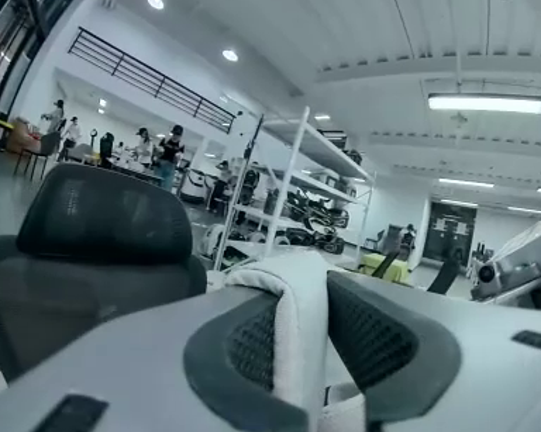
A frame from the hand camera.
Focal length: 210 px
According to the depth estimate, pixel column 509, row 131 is 1.71 m from the camera.
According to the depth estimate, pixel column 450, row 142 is 2.63 m from the camera.
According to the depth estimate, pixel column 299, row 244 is 3.34 m from the camera.
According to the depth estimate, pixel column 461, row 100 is 1.31 m from the camera.
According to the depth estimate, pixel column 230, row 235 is 2.45 m from the camera.
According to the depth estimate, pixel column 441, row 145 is 2.73 m from the camera.
